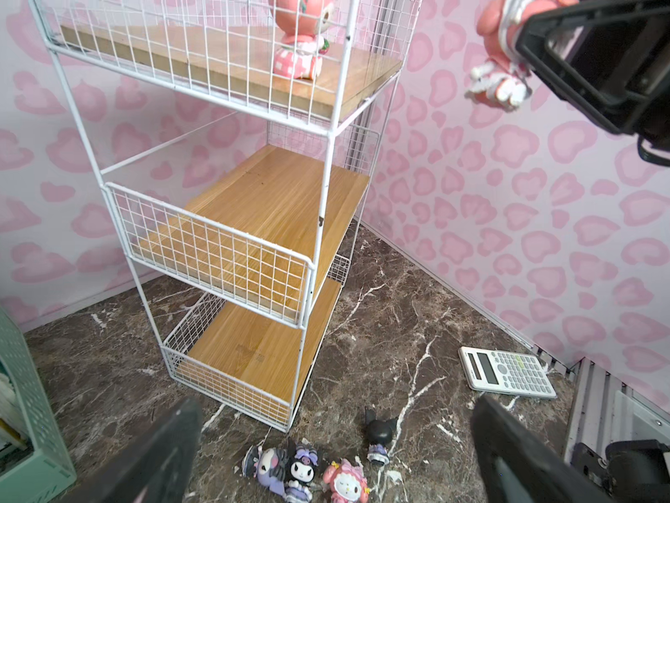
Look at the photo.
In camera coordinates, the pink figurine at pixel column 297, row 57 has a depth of 0.175 m.
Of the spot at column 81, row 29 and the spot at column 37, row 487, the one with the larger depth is the spot at column 37, row 487.
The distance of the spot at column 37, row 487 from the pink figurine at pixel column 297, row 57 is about 0.467 m.
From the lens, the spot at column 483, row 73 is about 0.173 m away.
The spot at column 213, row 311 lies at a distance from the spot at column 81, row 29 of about 0.436 m.
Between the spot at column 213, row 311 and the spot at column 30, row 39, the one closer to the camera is the spot at column 30, row 39.
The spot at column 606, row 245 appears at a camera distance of 0.548 m.
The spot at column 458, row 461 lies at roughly 0.431 m from the camera.
